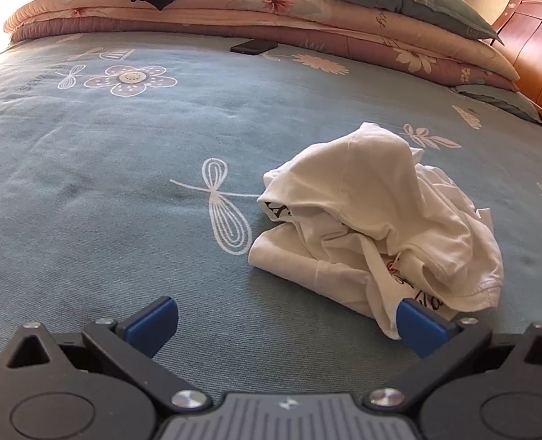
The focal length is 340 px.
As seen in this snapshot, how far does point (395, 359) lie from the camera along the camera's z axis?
214mm

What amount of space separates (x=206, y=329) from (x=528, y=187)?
0.59 metres

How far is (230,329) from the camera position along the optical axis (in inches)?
8.62

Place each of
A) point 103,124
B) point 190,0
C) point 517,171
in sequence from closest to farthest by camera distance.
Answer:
point 103,124 < point 517,171 < point 190,0

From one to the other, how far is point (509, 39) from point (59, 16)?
1.96 m

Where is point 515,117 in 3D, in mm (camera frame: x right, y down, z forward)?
(862, -369, 915)

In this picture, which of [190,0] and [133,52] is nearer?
[133,52]

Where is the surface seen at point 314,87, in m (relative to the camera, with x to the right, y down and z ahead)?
(0.083, -0.262, 0.623)

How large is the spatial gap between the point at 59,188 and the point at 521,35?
1.82 m

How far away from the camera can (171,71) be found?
1.955ft

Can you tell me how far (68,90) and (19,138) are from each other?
17.7 centimetres

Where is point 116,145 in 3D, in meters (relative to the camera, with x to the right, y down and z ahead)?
(-0.185, -0.088, 0.364)

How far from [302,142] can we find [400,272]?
25.2 centimetres

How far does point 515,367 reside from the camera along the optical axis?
0.06 metres

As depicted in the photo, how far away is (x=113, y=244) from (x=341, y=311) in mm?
191

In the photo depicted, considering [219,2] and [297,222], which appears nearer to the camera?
[297,222]

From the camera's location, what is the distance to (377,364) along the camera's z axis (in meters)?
0.21

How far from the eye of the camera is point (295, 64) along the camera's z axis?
0.74 meters

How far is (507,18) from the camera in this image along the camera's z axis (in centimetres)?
118.9

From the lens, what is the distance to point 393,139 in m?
0.24

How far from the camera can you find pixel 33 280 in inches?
8.47

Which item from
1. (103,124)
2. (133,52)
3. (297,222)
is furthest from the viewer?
(133,52)
